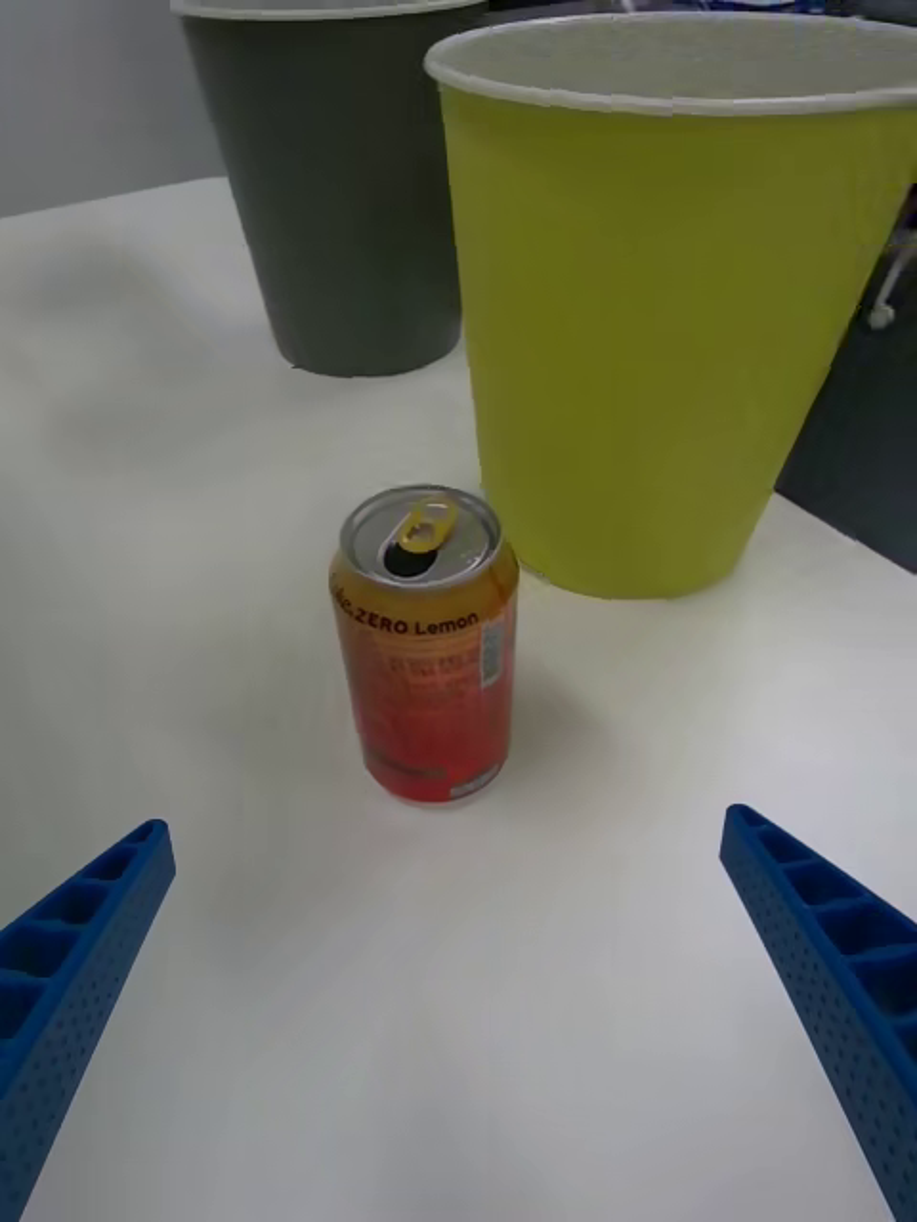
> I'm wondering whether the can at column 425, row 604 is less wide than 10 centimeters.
yep
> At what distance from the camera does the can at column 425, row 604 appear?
23.7 centimeters.
